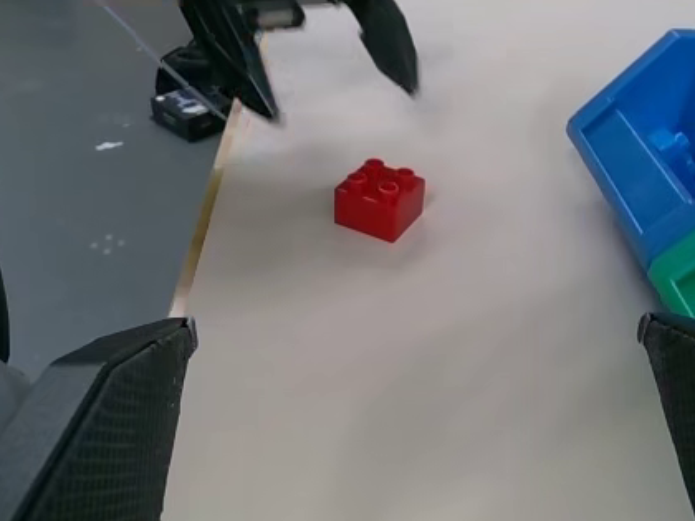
- Say the depth of the spot at pixel column 618, row 209.
1: 10.4 inches 2: 4.8 inches 3: 7.1 inches
- 1
- How far is the spot at pixel column 293, row 424 from me, looking through this camera?
1: 8.4 inches 2: 32.3 inches 3: 16.4 inches 4: 63.5 inches
- 1
- Distance from camera to the spot at pixel column 455, row 409: does it exceed 5 inches?
1: Yes 2: No
- 1
- Estimate the camera's range to the spot at pixel column 465, row 230.
1: 12.0 inches 2: 23.6 inches 3: 6.1 inches
- 1
- What's the distance to the spot at pixel column 445, row 227 from the camera position?
1: 24.6 inches 2: 12.1 inches 3: 5.9 inches
- 2
- Camera distance of the spot at pixel column 391, row 243?
1: 8.1 inches 2: 16.8 inches 3: 24.2 inches 4: 11.7 inches
- 4
